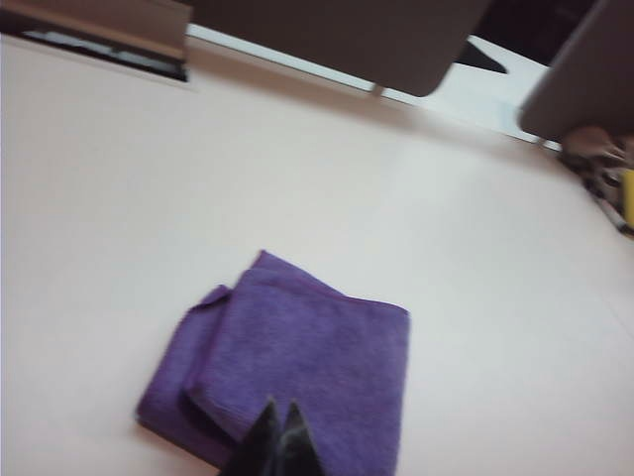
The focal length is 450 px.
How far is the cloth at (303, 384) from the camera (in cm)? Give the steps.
True span ≈ 15.8 cm
Opposite edges: (174, 331), (399, 425)
Span in the image = √((399 - 174)² + (425 - 331)²) = 244 px
Distance from the camera = focal length · true span / span in the image = 450 · 15.8 / 244 = 29.1 cm
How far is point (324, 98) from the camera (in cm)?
66.7
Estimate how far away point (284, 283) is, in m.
0.353
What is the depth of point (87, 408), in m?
0.246
